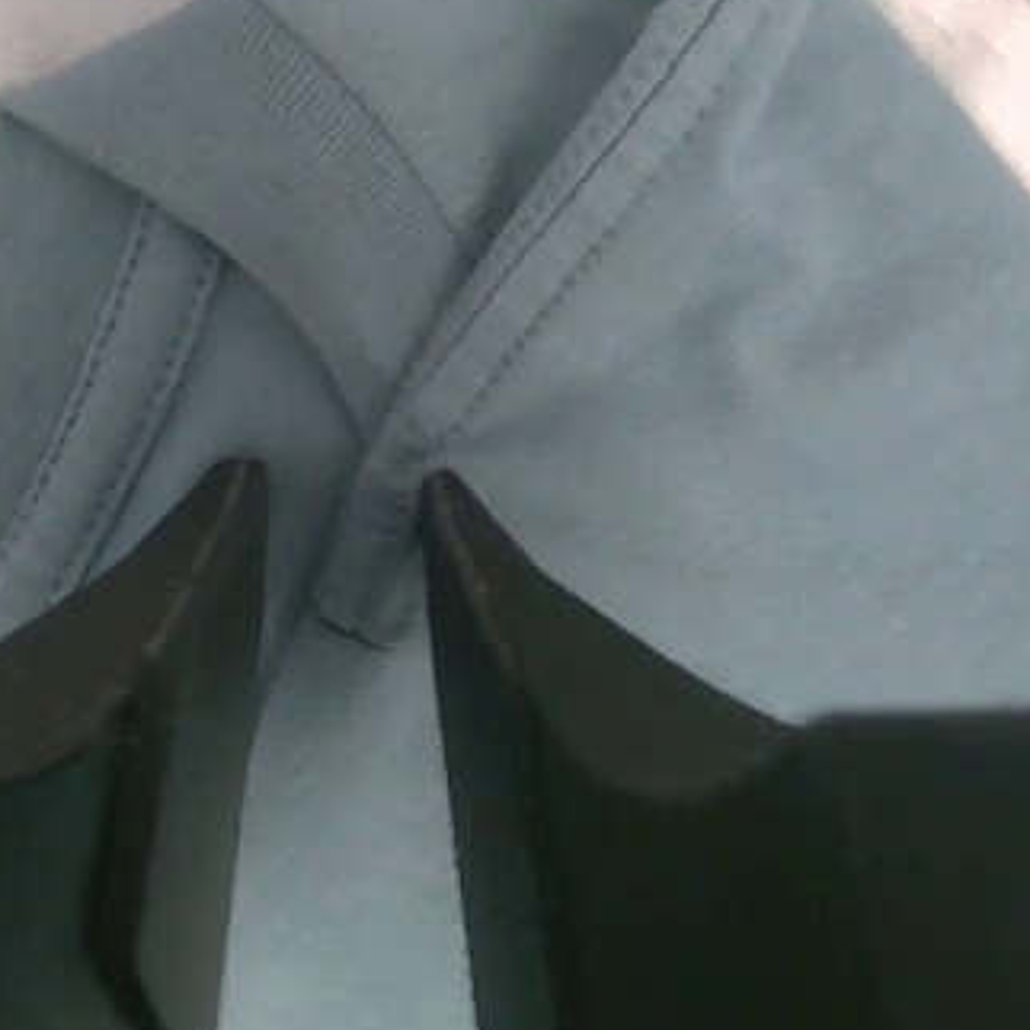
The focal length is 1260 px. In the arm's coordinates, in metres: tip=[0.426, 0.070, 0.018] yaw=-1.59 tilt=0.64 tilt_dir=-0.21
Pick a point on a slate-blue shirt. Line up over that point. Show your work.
Slate-blue shirt: pixel (695, 273)
Spot straight below the gripper: (330, 488)
Gap right in the image ≈ 0.043 m
Gap up in the image ≈ 0.027 m
Image right, in the arm's axes = (cos(yaw), sin(yaw)) = (cos(-1.59), sin(-1.59)) = (-0.019, -1.000)
Image up, in the arm's axes = (-sin(yaw), cos(yaw)) = (1.000, -0.019)
Move = gap right × image right + gap up × image up = 0.043 × (-0.019, -1.000) + 0.027 × (1.000, -0.019) = (0.026, -0.044) m
New position = tip + move = (0.426, 0.070) + (0.026, -0.044) = (0.452, 0.026) m
Distance to move = √(0.026² + (-0.044)²) = 0.051 m
Lined up already (within 0.02 m)? 0.051 ≥ 0.02, so no
